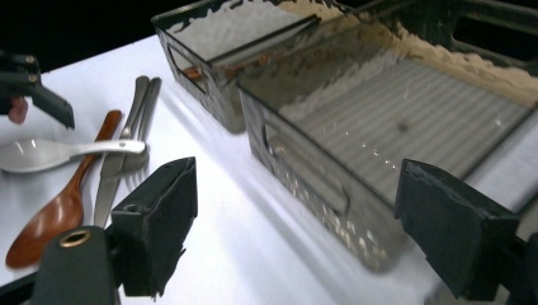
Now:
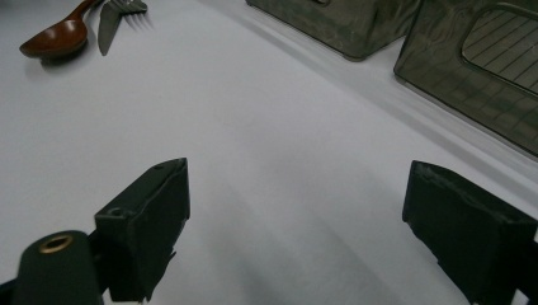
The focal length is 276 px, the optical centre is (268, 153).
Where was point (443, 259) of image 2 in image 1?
on the gripper
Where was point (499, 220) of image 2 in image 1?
on the gripper
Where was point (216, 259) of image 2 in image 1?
out of view
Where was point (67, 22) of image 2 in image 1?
[59, 202]
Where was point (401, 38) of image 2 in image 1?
hidden
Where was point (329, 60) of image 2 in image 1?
[344, 268]
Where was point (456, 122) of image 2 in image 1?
out of view
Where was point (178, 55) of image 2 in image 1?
hidden
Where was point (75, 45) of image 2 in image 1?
hidden
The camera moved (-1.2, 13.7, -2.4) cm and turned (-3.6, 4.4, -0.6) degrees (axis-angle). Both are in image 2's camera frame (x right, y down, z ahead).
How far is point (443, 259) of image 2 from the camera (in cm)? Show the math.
Match in image 1: it moves with the camera, so can't triangulate
Estimated depth ≈ 7.8 cm
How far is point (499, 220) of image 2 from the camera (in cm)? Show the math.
Match in image 1: it moves with the camera, so can't triangulate
Estimated depth ≈ 6.0 cm
